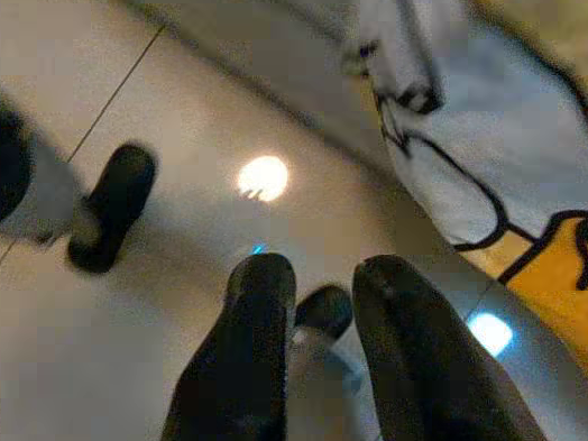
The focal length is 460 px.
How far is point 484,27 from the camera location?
0.20 meters

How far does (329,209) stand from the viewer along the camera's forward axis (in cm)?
62.3

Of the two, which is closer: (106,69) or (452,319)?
(452,319)

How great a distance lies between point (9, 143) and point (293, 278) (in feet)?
0.89

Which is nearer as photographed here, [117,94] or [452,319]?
[452,319]

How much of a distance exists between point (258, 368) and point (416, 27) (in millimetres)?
214

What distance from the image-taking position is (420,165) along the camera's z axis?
11.65 inches

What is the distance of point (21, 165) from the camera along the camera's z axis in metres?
0.30

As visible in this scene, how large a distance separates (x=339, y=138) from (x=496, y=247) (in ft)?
1.18

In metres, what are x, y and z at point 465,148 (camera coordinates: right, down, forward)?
(0.095, -0.040, 0.254)

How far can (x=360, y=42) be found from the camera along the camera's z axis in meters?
0.28

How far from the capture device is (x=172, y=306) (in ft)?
2.03

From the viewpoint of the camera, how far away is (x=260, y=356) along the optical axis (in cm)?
6.5

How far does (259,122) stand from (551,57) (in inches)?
18.76

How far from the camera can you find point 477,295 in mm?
602

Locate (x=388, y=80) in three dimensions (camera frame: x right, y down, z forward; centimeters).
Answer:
(5.6, -8.2, 27.1)

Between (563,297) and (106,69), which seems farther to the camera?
(106,69)

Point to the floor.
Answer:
[30,338]
